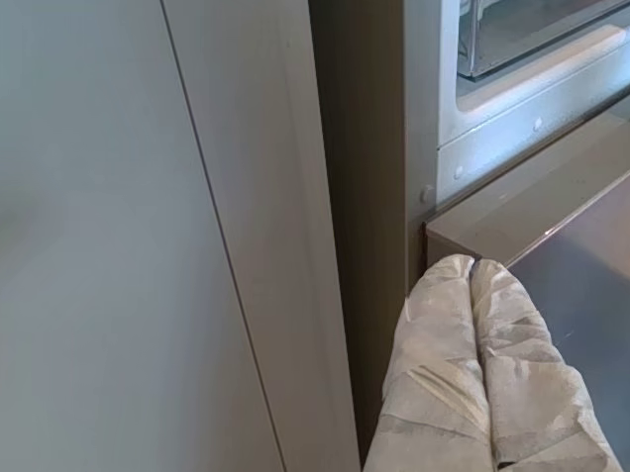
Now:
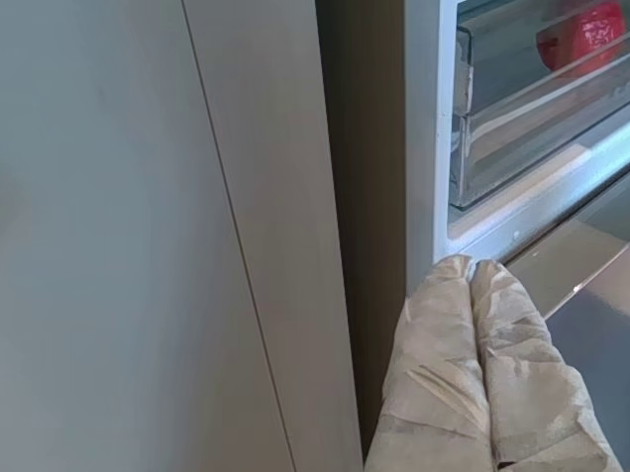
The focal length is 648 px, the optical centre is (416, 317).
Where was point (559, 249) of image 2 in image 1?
[592, 144]
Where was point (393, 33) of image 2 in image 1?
out of view
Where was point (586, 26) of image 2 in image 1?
out of view
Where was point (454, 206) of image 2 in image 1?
[464, 77]
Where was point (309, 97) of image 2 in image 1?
out of view
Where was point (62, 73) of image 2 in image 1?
out of view
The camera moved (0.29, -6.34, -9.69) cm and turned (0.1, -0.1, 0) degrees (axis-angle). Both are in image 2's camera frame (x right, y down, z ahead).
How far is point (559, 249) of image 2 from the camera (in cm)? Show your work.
Same point in image 1: (592, 144)
Lens distortion: small
With the camera's turn undone = (592, 144) rotated by (-0.1, 0.1, 0) degrees = (593, 145)
Shift in y = 145 - 249 = -104 px
Pixels from centre = 145 - 317 = -172 px
Depth = (focal length * move down - pixels from centre * move ahead) / shift = (648 * (-6.34) - (-172) * (-9.69)) / (-104) = (-4108.32 - 1666.68) / (-104) = -5775 / (-104) = 55.5 cm
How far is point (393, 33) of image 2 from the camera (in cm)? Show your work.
Same point in image 1: out of view, so can't triangulate
Estimated depth ~ 31.9 cm
